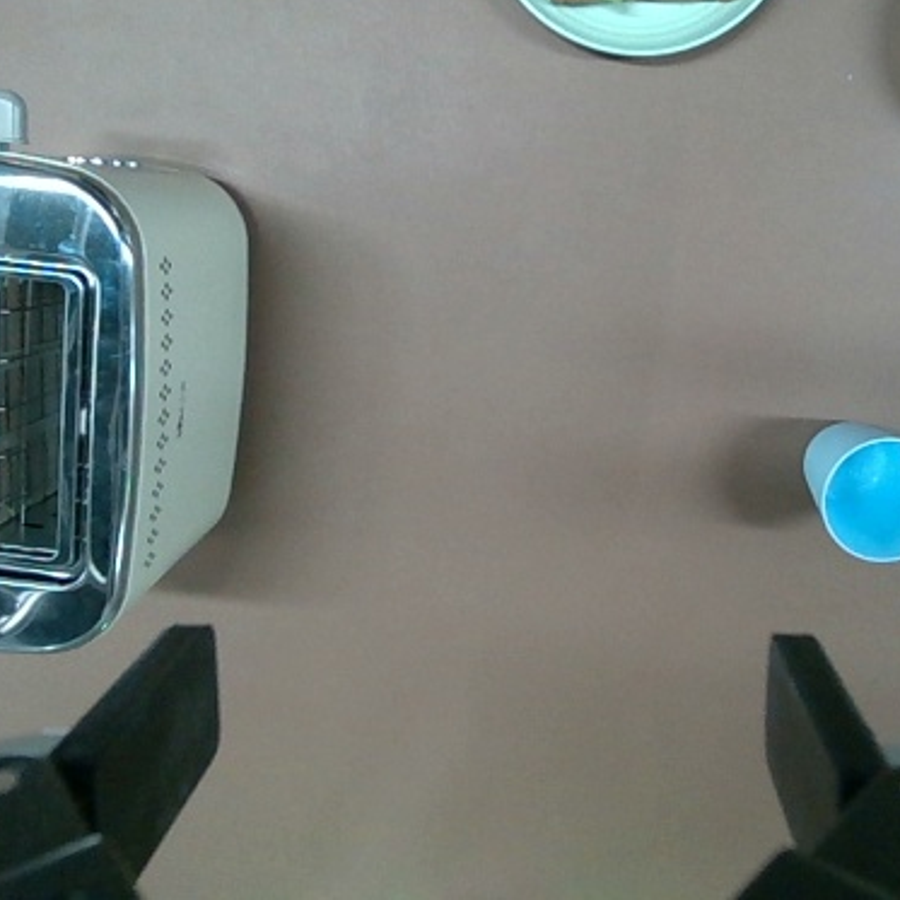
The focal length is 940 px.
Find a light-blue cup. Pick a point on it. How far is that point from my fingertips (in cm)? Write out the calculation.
Where the fingertips would meet: pixel (494, 685), depth ≈ 16.4 cm
Light-blue cup: pixel (879, 488), depth ≈ 60.9 cm
Ahead = object depth - fingertip depth = 60.9 - 16.4 = 44.5 cm
Right of the fingertips ≈ 22.4 cm
Down from the fingertips ≈ 4.0 cm
Distance = √(ahead² + right² + down²) = √(44.5² + 22.4² + 4.0²) = 50.0 cm
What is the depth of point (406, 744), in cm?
67.1
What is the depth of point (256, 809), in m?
0.680
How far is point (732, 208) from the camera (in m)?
0.613
